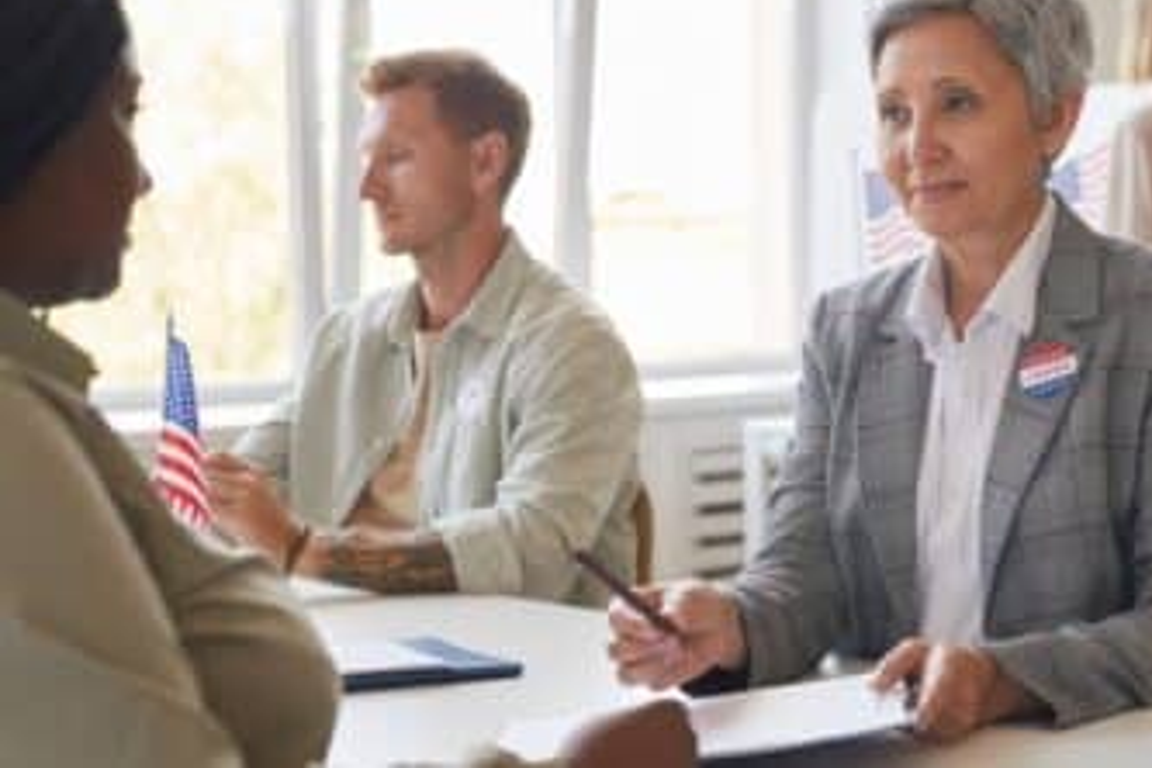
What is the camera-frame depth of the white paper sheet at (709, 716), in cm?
215.9
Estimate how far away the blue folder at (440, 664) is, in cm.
246.9
